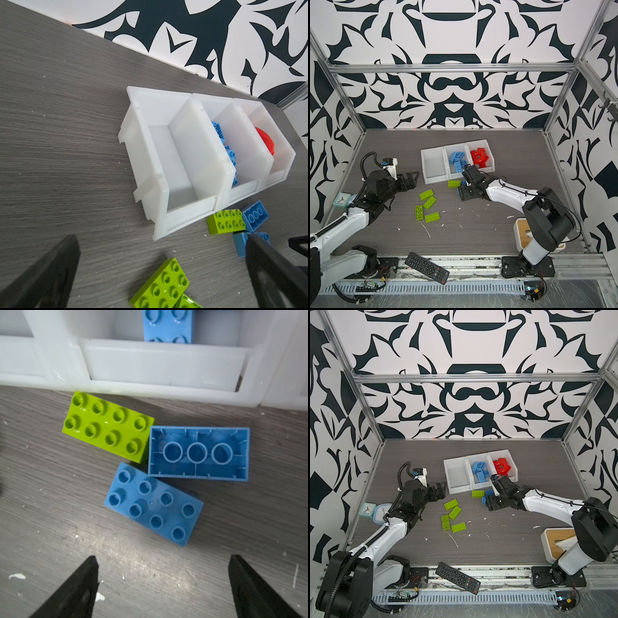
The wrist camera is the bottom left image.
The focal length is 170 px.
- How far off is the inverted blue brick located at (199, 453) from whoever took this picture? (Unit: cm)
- 11.8 cm
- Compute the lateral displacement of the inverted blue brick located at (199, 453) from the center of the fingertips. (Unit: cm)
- right: 2.5 cm
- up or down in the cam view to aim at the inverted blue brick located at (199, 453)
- up
